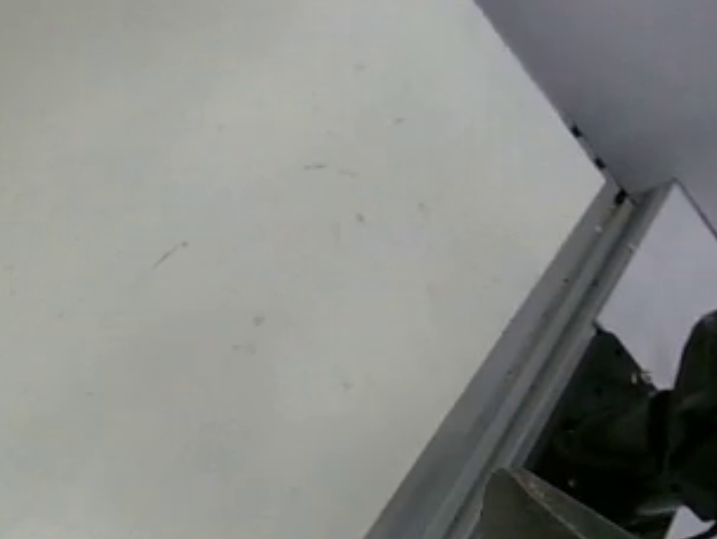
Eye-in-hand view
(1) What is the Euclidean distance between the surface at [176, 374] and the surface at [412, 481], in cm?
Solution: about 13.5 cm
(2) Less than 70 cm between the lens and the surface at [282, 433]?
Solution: yes
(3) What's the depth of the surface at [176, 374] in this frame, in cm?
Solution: about 38.8 cm
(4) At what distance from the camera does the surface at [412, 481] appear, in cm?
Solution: about 45.1 cm
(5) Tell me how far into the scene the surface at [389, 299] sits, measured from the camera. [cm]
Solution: about 49.2 cm
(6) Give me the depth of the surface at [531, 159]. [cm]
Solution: about 63.3 cm
